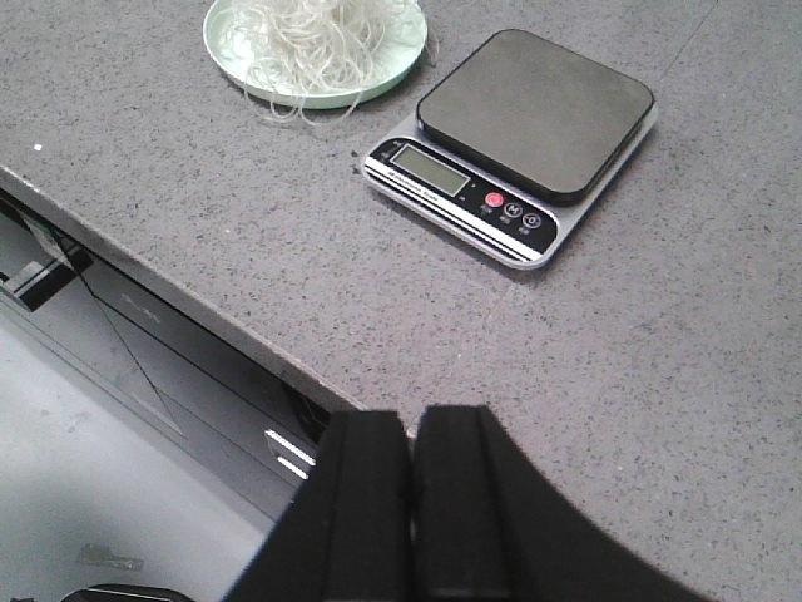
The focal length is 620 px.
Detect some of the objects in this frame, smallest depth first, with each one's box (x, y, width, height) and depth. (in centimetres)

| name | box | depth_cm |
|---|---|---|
| digital kitchen scale | [362, 30, 295, 240] | 41.9 |
| white noodles | [226, 0, 194, 122] | 46.5 |
| light green plate | [203, 0, 224, 109] | 52.1 |

